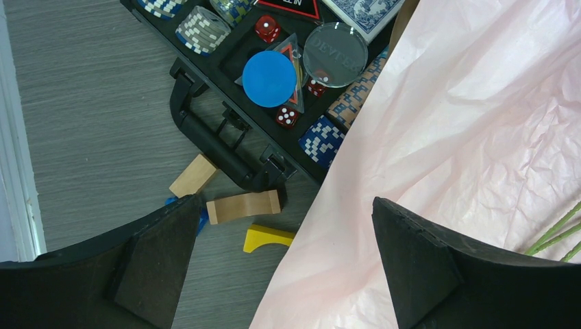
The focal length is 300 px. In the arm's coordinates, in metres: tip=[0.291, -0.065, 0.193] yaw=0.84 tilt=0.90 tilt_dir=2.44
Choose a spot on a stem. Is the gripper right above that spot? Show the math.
Stem: pixel (573, 210)
Going straight down, the gripper lands at: (293, 186)
Gap right in the picture ~ 0.295 m
Gap up in the picture ~ -0.025 m
Picture right, in the arm's axes = (cos(yaw), sin(yaw)) = (cos(0.84), sin(0.84)) = (0.667, 0.745)
Picture up, in the arm's axes = (-sin(yaw), cos(yaw)) = (-0.745, 0.667)
Move = gap right * picture right + gap up * picture up = 0.295 * (0.667, 0.745) + (-0.025) * (-0.745, 0.667) = (0.215, 0.203) m
Target = tip + move = (0.291, -0.065) + (0.215, 0.203) = (0.506, 0.138) m
Length of the move = sqrt(0.215**2 + 0.203**2) = 0.296 m
Lined up (within 0.02 m)? 0.296 >= 0.02, so no
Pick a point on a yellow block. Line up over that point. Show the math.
Yellow block: pixel (263, 236)
Going straight down, the gripper lands at: (293, 186)
Gap right in the picture ~ -0.031 m
Gap up in the picture ~ -0.051 m
Picture right, in the arm's axes = (cos(yaw), sin(yaw)) = (cos(0.84), sin(0.84)) = (0.667, 0.745)
Picture up, in the arm's axes = (-sin(yaw), cos(yaw)) = (-0.745, 0.667)
Move = gap right * picture right + gap up * picture up = -0.031 * (0.667, 0.745) + (-0.051) * (-0.745, 0.667) = (0.017, -0.057) m
Target = tip + move = (0.291, -0.065) + (0.017, -0.057) = (0.308, -0.122) m
Length of the move = sqrt(0.017**2 + (-0.057)**2) = 0.059 m
Lined up before the move (within 0.02 m)? 0.059 >= 0.02, so no
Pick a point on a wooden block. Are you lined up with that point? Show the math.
Wooden block: pixel (192, 179)
Going straight down, the gripper lands at: (293, 186)
Gap right in the picture ~ -0.104 m
Gap up in the picture ~ 0.009 m
Picture right, in the arm's axes = (cos(yaw), sin(yaw)) = (cos(0.84), sin(0.84)) = (0.667, 0.745)
Picture up, in the arm's axes = (-sin(yaw), cos(yaw)) = (-0.745, 0.667)
Move = gap right * picture right + gap up * picture up = -0.104 * (0.667, 0.745) + 0.009 * (-0.745, 0.667) = (-0.076, -0.071) m
Target = tip + move = (0.291, -0.065) + (-0.076, -0.071) = (0.215, -0.136) m
Length of the move = sqrt((-0.076)**2 + (-0.071)**2) = 0.104 m
Lined up (within 0.02 m)? 0.104 >= 0.02, so no
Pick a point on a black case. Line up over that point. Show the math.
Black case: pixel (200, 72)
Going straight down, the gripper lands at: (293, 186)
Gap right in the picture ~ -0.085 m
Gap up in the picture ~ 0.109 m
Picture right, in the arm's axes = (cos(yaw), sin(yaw)) = (cos(0.84), sin(0.84)) = (0.667, 0.745)
Picture up, in the arm's axes = (-sin(yaw), cos(yaw)) = (-0.745, 0.667)
Move = gap right * picture right + gap up * picture up = -0.085 * (0.667, 0.745) + 0.109 * (-0.745, 0.667) = (-0.138, 0.009) m
Target = tip + move = (0.291, -0.065) + (-0.138, 0.009) = (0.153, -0.056) m
Length of the move = sqrt((-0.138)**2 + 0.009**2) = 0.138 m
Lined up before the move (within 0.02 m)? 0.138 >= 0.02, so no
